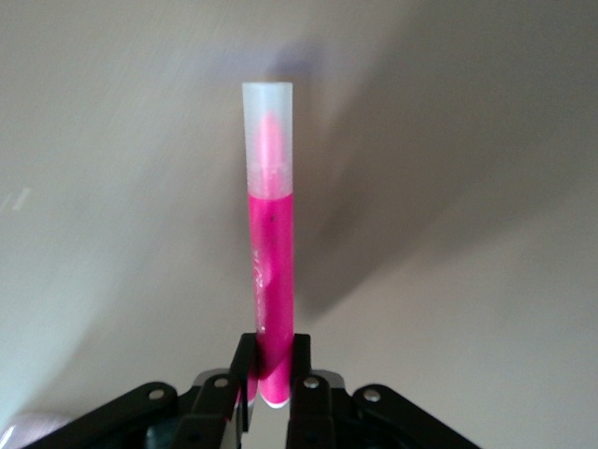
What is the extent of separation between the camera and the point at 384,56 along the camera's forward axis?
0.122m

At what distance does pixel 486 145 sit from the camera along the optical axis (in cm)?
13.6

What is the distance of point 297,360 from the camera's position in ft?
0.442

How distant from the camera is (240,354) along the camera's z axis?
14.0 centimetres

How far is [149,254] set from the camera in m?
0.168

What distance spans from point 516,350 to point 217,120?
0.191 m

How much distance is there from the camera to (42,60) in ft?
0.412

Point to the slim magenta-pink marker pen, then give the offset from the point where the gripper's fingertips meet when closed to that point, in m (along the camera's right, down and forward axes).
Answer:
[270,271], offset (0.000, -0.043, -0.031)

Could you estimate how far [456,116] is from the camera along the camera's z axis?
0.131 metres

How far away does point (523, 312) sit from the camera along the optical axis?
0.587 feet

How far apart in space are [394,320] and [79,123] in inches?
6.53

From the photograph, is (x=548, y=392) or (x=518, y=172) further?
(x=548, y=392)

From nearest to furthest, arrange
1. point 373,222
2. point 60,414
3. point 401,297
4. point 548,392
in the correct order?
point 373,222 < point 401,297 < point 548,392 < point 60,414

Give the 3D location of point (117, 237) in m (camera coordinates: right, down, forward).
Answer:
(-0.084, 0.005, 0.164)

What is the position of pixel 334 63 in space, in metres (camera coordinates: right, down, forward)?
(0.011, -0.056, 0.123)

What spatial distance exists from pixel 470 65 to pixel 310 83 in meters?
0.055

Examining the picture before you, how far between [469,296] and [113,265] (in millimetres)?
172

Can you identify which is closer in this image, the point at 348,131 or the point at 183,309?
the point at 348,131
